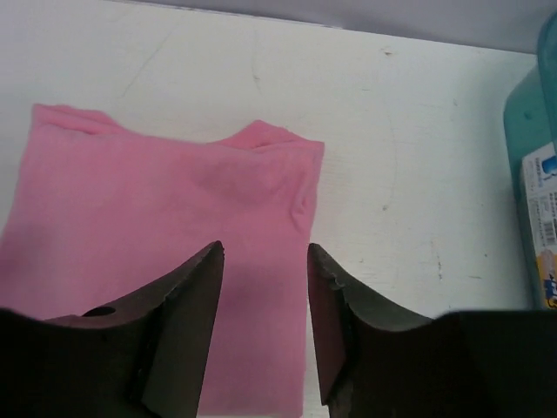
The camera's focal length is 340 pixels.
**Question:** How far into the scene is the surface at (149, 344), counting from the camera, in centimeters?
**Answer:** 6.7 centimeters

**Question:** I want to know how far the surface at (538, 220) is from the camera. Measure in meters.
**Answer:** 0.268 meters

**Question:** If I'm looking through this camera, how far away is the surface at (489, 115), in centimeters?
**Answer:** 32.6 centimeters

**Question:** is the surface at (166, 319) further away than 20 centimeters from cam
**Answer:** no

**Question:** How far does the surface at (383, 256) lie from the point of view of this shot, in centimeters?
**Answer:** 28.7 centimeters

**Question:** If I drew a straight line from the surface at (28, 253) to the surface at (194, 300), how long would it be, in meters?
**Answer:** 0.200 meters

